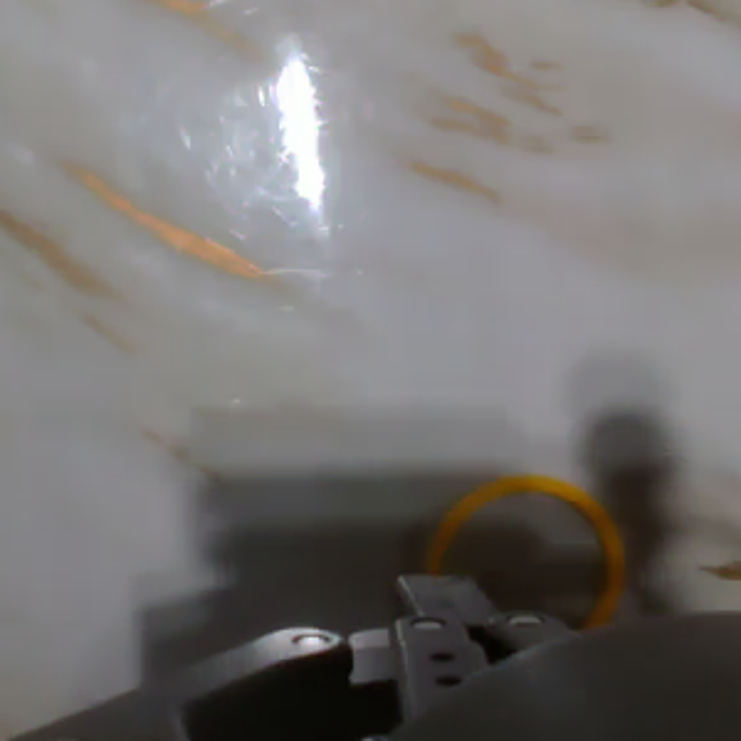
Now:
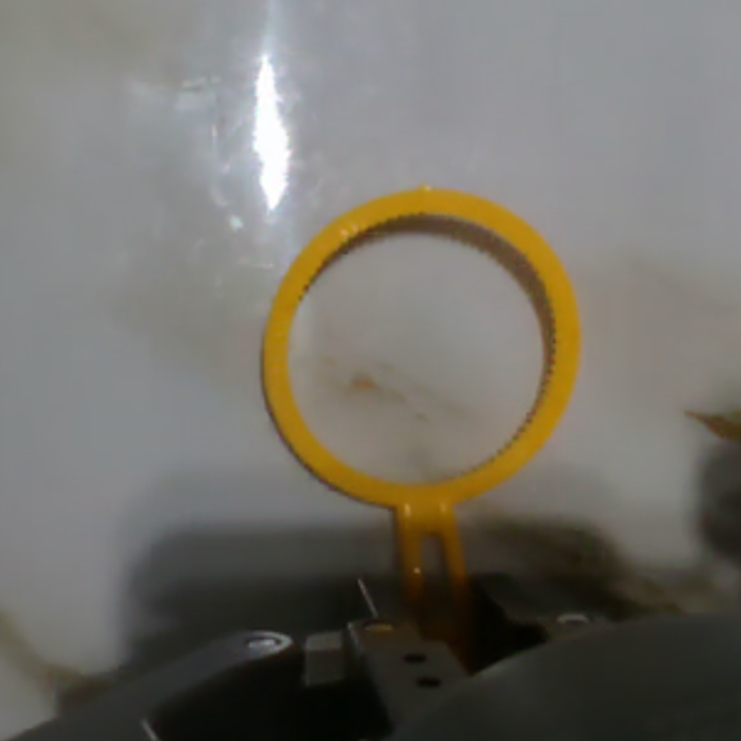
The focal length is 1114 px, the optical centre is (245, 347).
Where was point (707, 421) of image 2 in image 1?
[717, 572]
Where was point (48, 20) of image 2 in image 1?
[249, 405]
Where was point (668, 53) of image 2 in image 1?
[646, 345]
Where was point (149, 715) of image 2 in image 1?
on the gripper
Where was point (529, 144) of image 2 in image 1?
[569, 420]
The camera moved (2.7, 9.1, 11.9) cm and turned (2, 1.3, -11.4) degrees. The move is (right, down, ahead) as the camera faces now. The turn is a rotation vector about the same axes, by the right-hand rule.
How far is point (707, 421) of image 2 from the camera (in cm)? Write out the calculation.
Same point in image 1: (717, 572)
Lens distortion: small
Corrected for the turn = (717, 572) rotated by (-2, -1.3, 11.4) degrees = (634, 697)
Parallax in y = 697 - 421 = 276 px
Pixels from centre = 697 - 347 = 350 px
Depth = (focal length * move down - pixels from centre * move ahead) / parallax = (1114 * 9.1 - 350 * 11.9) / 276 = (10137.4 - 4165) / 276 = 5972.4 / 276 = 21.6 cm
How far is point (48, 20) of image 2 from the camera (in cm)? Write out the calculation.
Same point in image 1: (249, 405)
Lens distortion: small
Corrected for the turn = (249, 405) rotated by (-2, -1.3, 11.4) degrees = (208, 441)
Parallax in y = 441 - 20 = 421 px
Pixels from centre = 441 - 347 = 94 px
Depth = (focal length * move down - pixels from centre * move ahead) / parallax = (1114 * 9.1 - 94 * 11.9) / 421 = (10137.4 - 1118.6) / 421 = 9018.8 / 421 = 21.4 cm
